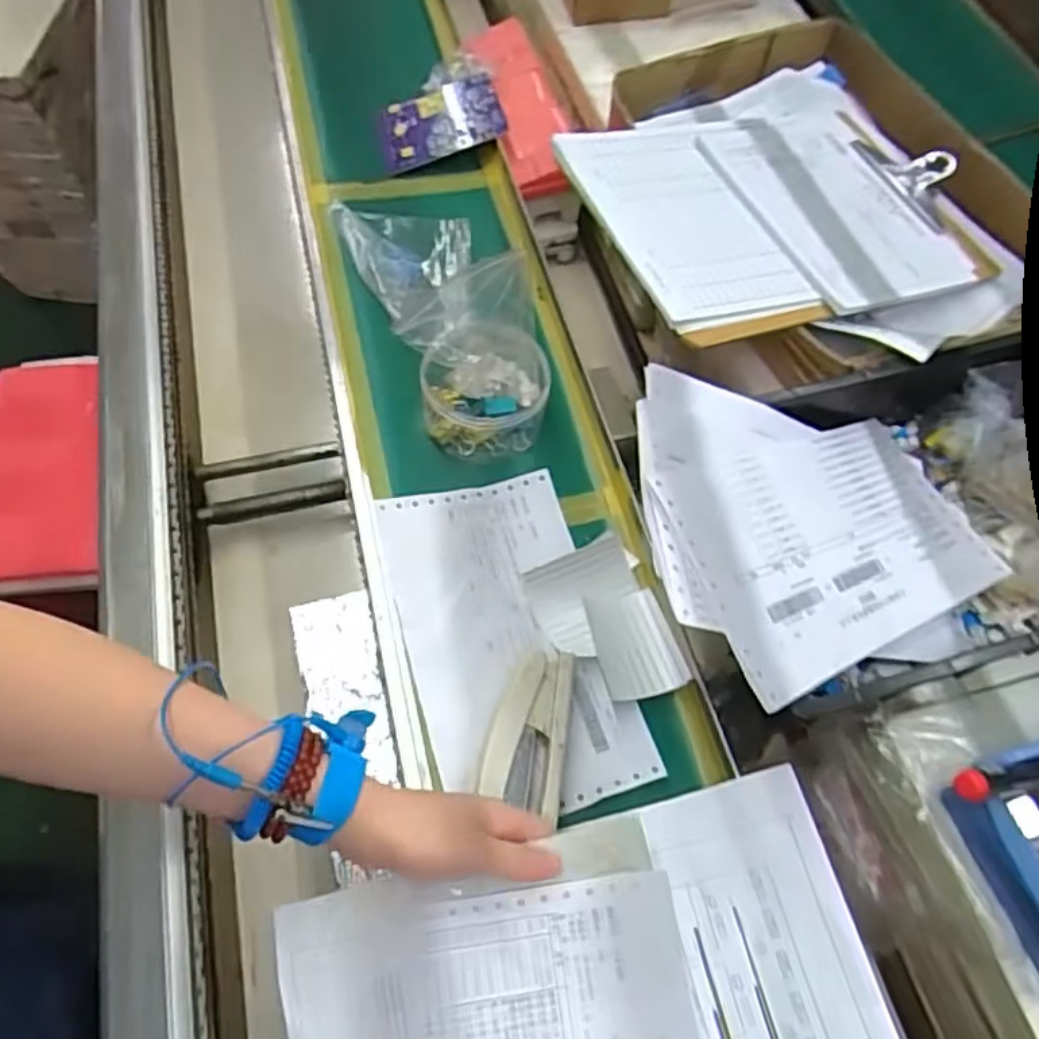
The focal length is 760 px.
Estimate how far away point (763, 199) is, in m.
0.601
